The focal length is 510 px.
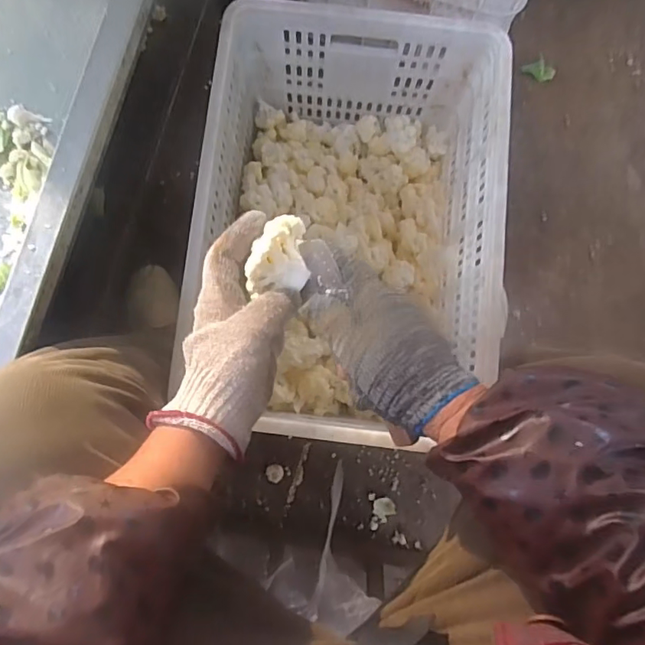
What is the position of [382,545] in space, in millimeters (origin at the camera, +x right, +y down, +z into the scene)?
(93, 342, 801)

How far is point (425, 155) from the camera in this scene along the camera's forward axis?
817mm

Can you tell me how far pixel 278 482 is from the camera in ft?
2.69

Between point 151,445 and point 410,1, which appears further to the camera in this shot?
point 410,1

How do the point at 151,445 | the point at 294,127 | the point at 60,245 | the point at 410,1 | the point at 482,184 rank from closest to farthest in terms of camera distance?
the point at 151,445
the point at 60,245
the point at 482,184
the point at 410,1
the point at 294,127

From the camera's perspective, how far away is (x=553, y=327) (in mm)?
868

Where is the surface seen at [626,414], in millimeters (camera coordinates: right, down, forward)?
(181, 55, 313)

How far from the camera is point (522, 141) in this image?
2.830 ft

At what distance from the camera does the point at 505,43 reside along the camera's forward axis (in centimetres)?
60.5

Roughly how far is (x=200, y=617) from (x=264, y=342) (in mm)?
191

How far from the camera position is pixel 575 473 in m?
0.28

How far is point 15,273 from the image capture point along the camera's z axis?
1.490ft

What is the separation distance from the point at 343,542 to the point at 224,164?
1.904ft

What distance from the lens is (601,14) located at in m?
0.88

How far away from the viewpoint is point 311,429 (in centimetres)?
55.7

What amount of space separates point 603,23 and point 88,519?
105.5 centimetres

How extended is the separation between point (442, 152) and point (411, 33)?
23.6 cm

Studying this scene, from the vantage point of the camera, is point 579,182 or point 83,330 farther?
point 579,182

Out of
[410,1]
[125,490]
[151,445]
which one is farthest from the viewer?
[410,1]

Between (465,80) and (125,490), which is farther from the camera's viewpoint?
(465,80)

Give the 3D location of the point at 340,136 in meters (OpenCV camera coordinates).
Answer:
(0.029, -0.298, 0.818)

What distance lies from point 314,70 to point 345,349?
0.52 meters

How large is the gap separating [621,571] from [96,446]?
12.88 inches
